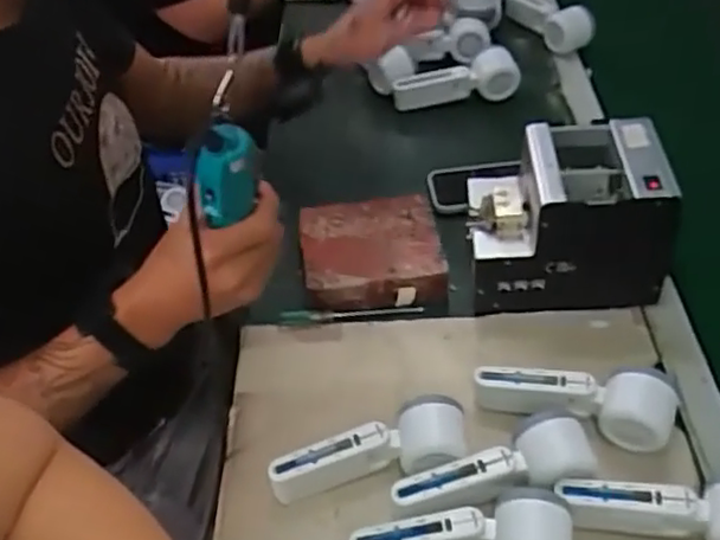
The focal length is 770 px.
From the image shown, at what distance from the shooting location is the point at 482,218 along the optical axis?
749 mm

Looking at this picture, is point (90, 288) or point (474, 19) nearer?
point (90, 288)

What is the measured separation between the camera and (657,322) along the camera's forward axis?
733 mm

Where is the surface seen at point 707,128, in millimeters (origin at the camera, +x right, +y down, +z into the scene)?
(499, -203, 1100)

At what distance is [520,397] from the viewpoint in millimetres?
666

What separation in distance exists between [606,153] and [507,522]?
0.357 meters

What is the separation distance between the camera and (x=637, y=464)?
657 millimetres

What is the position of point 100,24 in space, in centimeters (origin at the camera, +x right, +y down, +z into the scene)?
(-28.0, -26.4, 82.4)

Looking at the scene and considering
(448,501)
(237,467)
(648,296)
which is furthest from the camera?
(648,296)

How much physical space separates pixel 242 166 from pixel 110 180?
9.73 inches

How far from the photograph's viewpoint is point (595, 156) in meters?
0.726

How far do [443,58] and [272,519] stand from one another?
2.171 ft

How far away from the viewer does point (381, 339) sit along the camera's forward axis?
75.4 cm

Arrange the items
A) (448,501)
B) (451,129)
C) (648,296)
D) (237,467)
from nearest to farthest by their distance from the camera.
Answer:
(448,501), (237,467), (648,296), (451,129)

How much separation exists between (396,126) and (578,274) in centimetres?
38.7

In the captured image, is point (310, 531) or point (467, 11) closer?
point (310, 531)

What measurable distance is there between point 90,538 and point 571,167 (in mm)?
539

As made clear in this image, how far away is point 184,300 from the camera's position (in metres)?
0.580

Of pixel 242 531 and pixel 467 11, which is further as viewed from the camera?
pixel 467 11

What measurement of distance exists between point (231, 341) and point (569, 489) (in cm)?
42.5

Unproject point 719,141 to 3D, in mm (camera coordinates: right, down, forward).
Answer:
(514, -184, 1096)

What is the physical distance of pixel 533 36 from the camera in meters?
1.091

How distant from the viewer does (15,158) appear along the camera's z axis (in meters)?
0.605
